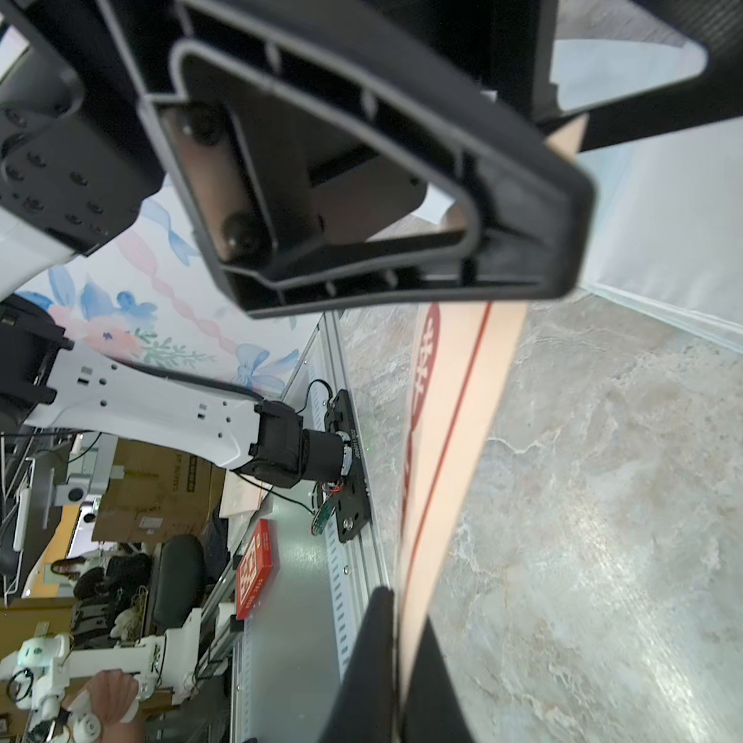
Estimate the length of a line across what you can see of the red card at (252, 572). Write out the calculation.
Actual size ≈ 15.8 cm
Edges: (237, 611), (269, 533)
Size in the image = sqrt((269 - 237)^2 + (611 - 533)^2) = 84 px
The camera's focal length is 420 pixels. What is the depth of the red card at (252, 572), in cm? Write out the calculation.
Distance from the camera = focal length * actual size / size in the image = 420 * 15.8 / 84 = 79.0 cm
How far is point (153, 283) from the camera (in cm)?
67.2
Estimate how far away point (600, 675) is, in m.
0.244
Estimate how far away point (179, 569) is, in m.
1.262
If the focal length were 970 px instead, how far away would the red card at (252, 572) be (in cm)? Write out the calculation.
Distance from the camera = focal length * actual size / size in the image = 970 * 15.8 / 84 = 182.5 cm
